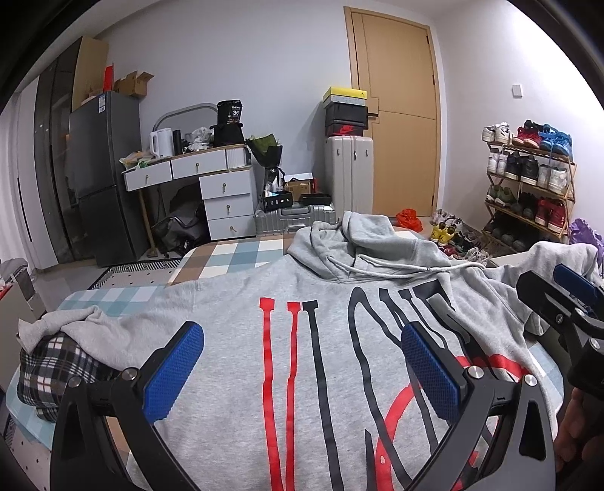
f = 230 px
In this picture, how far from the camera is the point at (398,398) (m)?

0.21 metres

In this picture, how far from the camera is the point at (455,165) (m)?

1.62 metres

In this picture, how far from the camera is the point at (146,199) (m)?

1.51 metres

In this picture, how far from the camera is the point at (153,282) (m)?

1.22 metres

